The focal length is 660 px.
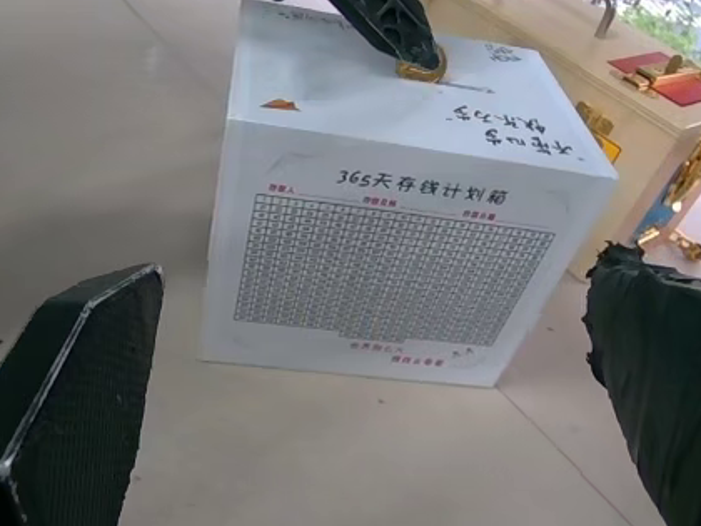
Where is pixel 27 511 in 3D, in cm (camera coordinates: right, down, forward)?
(-3.0, 2.3, 5.9)

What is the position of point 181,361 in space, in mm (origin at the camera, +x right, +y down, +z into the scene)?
(-86, 50, 330)

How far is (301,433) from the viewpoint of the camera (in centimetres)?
32.1

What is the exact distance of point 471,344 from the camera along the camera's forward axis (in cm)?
34.3

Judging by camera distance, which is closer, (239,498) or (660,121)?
(239,498)

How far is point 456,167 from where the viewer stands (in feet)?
0.893

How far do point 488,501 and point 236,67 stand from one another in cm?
23.2

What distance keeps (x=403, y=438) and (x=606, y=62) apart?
269 millimetres

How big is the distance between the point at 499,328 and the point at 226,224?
0.149m

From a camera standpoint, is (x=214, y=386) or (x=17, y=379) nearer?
(x=17, y=379)

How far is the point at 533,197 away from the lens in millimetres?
287

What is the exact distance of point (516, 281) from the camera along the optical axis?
1.040 ft

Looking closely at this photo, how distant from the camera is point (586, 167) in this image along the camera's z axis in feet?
0.940

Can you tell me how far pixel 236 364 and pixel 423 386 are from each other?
101 millimetres

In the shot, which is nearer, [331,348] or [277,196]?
[277,196]

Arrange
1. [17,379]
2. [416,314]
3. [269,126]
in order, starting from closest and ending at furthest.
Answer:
[17,379], [269,126], [416,314]

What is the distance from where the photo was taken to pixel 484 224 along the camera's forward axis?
29.3 cm

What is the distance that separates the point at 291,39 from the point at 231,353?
15.6cm

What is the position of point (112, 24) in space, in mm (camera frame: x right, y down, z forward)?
(-210, -211, 556)

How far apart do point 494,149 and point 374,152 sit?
2.08 inches

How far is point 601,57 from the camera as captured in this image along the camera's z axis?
1.398 ft

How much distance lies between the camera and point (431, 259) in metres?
0.302

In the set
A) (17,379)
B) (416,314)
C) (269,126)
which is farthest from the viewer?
(416,314)
